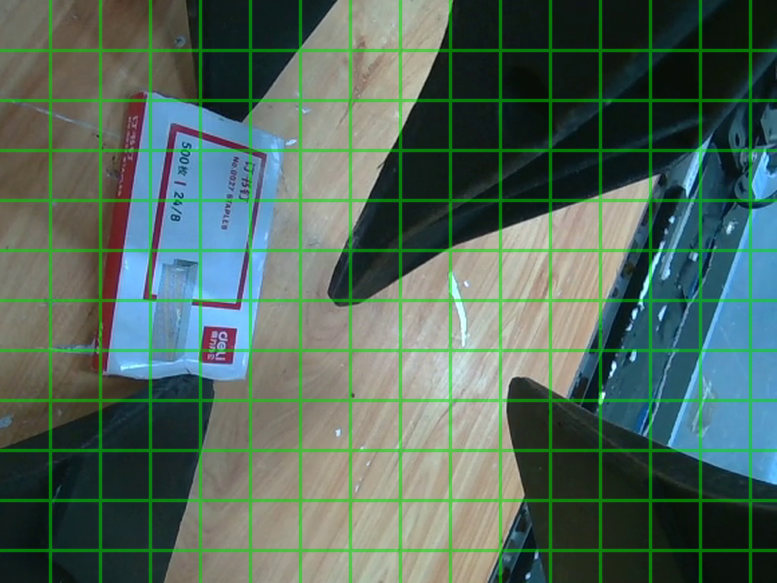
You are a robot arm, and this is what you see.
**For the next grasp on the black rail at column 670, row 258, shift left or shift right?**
Right, I think.

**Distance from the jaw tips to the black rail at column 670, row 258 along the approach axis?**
Approximately 0.177 meters.

